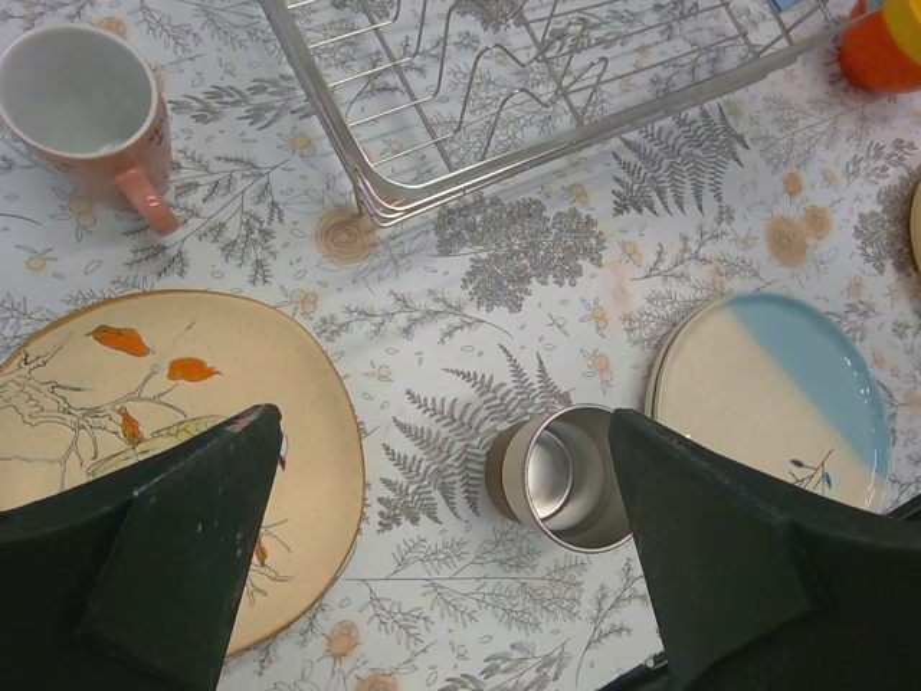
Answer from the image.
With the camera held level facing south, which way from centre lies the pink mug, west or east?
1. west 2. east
2.
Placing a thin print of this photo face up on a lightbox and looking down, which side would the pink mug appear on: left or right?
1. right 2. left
2.
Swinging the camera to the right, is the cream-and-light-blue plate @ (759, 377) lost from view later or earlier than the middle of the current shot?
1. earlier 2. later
2.
